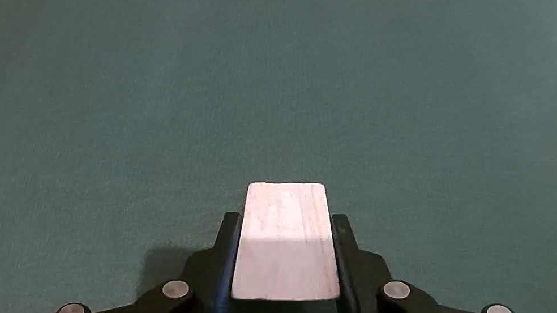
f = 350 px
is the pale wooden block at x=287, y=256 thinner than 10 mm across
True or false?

false

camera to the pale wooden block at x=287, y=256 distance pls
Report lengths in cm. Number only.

9.7

